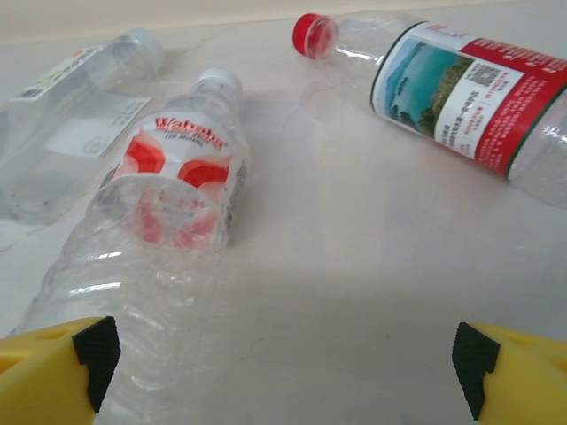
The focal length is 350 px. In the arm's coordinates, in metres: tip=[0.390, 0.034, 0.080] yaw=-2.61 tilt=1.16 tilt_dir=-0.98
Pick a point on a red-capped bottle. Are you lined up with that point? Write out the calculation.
Red-capped bottle: pixel (443, 84)
Where the gripper would land if lowered straight down: (307, 394)
Error right in the image ≈ 0.083 m
Error up in the image ≈ 0.137 m
Image right, in the arm's axes = (cos(yaw), sin(yaw)) = (cos(-2.61), sin(-2.61)) = (-0.862, -0.507)
Image up, in the arm's axes = (-sin(yaw), cos(yaw)) = (0.507, -0.862)
Move = error right × image right + error up × image up = 0.083 × (-0.862, -0.507) + 0.137 × (0.507, -0.862) = (-0.002, -0.160) m
Goal = tip + move = (0.390, 0.034) + (-0.002, -0.160) = (0.388, -0.126) m
Length of the move = √((-0.002)² + (-0.160)²) = 0.160 m
Lined up (within 0.02 m)? 0.160 ≥ 0.02, so no
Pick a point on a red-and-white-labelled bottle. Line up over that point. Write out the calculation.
Red-and-white-labelled bottle: pixel (168, 204)
Where the gripper would land if lowered straight down: (307, 394)
Error right in the image ≈ -0.055 m
Error up in the image ≈ 0.068 m
Image right, in the arm's axes = (cos(yaw), sin(yaw)) = (cos(-2.61), sin(-2.61)) = (-0.862, -0.507)
Image up, in the arm's axes = (-sin(yaw), cos(yaw)) = (0.507, -0.862)
Move = error right × image right + error up × image up = -0.055 × (-0.862, -0.507) + 0.068 × (0.507, -0.862) = (0.082, -0.031) m
Goal = tip + move = (0.390, 0.034) + (0.082, -0.031) = (0.472, 0.003) m
Length of the move = √(0.082² + (-0.031)²) = 0.088 m
Already lined up (within 0.02 m)? 0.088 ≥ 0.02, so no
